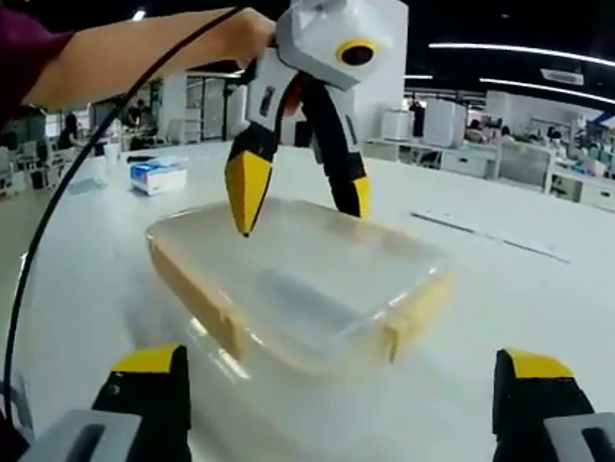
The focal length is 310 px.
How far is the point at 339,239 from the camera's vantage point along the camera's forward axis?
0.680 feet

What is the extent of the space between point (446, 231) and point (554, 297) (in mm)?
220

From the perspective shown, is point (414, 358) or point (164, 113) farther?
point (164, 113)

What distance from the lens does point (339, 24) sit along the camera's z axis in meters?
0.172

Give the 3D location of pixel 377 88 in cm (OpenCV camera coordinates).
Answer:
(75.8, -160.1, 314.3)

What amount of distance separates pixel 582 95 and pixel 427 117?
5.148 metres

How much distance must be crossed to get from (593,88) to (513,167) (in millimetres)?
5315

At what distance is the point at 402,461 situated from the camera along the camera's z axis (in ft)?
0.416

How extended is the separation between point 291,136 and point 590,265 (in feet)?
11.312

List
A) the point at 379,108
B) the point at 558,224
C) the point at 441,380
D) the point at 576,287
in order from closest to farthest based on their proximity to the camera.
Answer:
the point at 441,380, the point at 576,287, the point at 558,224, the point at 379,108

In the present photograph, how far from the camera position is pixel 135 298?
266mm

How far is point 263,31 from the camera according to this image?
21.5 cm

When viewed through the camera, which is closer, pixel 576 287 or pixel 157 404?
pixel 157 404

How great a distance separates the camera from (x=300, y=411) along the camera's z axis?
16.5 centimetres

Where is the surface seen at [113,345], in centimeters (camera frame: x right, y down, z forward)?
(-15.9, 9.2, 20.2)

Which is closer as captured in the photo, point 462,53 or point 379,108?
point 379,108

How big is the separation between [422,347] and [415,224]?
12.01 inches

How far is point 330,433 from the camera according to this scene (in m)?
0.149

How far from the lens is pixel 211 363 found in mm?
200

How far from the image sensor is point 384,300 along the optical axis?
0.140 metres

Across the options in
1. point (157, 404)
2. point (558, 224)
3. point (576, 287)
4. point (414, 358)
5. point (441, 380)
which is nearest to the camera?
point (157, 404)

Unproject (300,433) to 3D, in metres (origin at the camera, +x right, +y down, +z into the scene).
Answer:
(-0.007, 0.115, 0.150)

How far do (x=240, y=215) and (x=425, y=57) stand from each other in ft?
20.851
